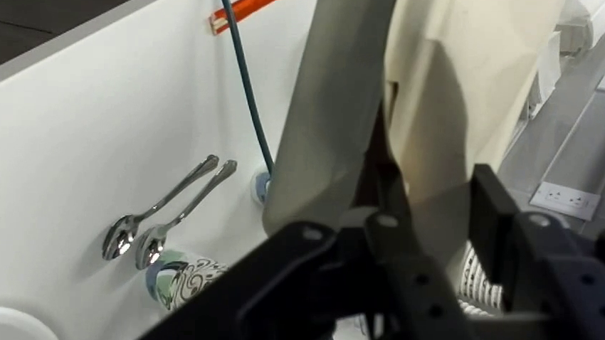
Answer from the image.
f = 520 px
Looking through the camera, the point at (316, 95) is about 17.1 centimeters away.
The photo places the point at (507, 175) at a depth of 106.3 centimeters.
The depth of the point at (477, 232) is 15.0 centimeters.
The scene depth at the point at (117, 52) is 49.9 centimeters.
